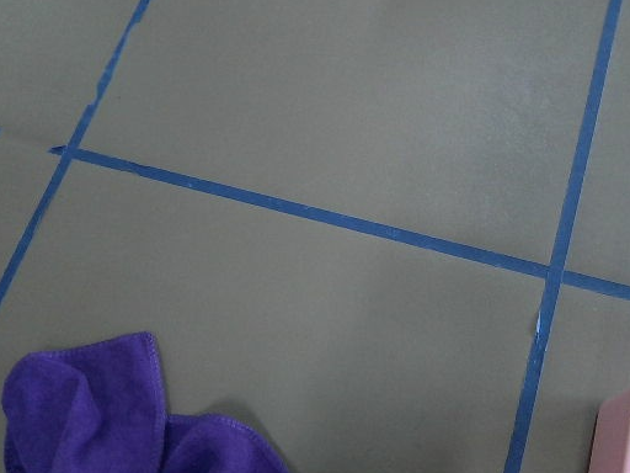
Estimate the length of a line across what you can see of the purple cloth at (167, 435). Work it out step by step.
Physical size: about 18.2 cm
Endpoints: (6, 435), (257, 435)
Apparent size = 257 - 6 = 251 px
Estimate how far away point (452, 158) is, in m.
0.449
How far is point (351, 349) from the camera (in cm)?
41.0
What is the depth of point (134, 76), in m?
0.499
